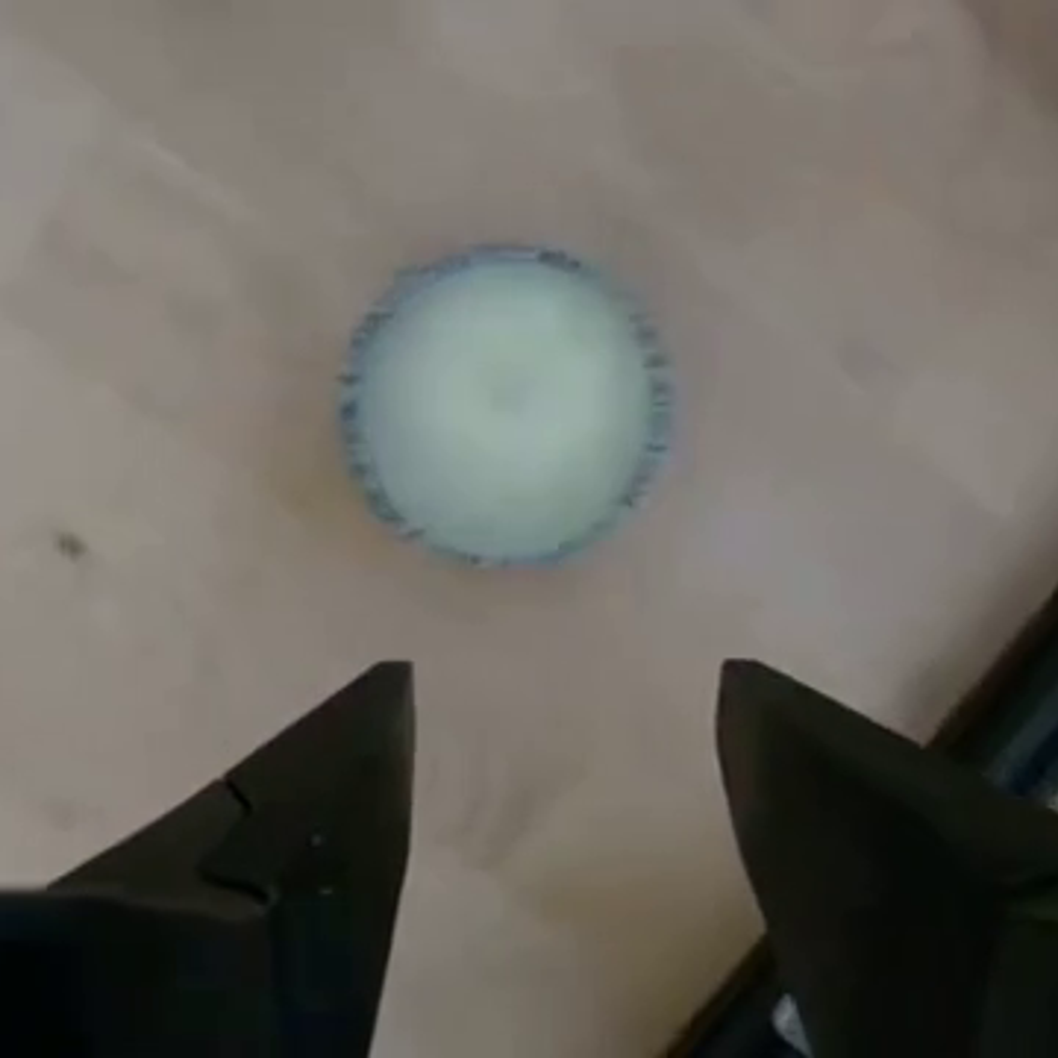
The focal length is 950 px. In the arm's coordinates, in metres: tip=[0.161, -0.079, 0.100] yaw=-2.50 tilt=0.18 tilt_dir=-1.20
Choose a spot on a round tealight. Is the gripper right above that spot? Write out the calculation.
Round tealight: pixel (506, 392)
Going straight down, the gripper lands at: (507, 559)
Offset right in the picture: about -0.001 m
Offset up in the picture: about 0.031 m
Picture right, in the arm's axes = (cos(yaw), sin(yaw)) = (cos(-2.50), sin(-2.50)) = (-0.801, -0.598)
Picture up, in the arm's axes = (-sin(yaw), cos(yaw)) = (0.598, -0.801)
Move = offset right * picture right + offset up * picture up = -0.001 * (-0.801, -0.598) + 0.031 * (0.598, -0.801) = (0.019, -0.024) m
Goal = tip + move = (0.161, -0.079) + (0.019, -0.024) = (0.180, -0.103) m
Distance to move = sqrt(0.019^2 + (-0.024)^2) = 0.031 m
Lined up (within 0.02 m)? 0.031 >= 0.02, so no
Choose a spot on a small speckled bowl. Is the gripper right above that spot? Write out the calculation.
Small speckled bowl: pixel (383, 504)
Going straight down, the gripper lands at: (507, 559)
Offset right in the picture: about -0.024 m
Offset up in the picture: about 0.010 m
Picture right, in the arm's axes = (cos(yaw), sin(yaw)) = (cos(-2.50), sin(-2.50)) = (-0.801, -0.598)
Picture up, in the arm's axes = (-sin(yaw), cos(yaw)) = (0.598, -0.801)
Move = offset right * picture right + offset up * picture up = -0.024 * (-0.801, -0.598) + 0.010 * (0.598, -0.801) = (0.025, 0.006) m
Goal = tip + move = (0.161, -0.079) + (0.025, 0.006) = (0.186, -0.073) m
Distance to move = sqrt(0.025^2 + 0.006^2) = 0.026 m
Lined up (within 0.02 m)? 0.026 >= 0.02, so no
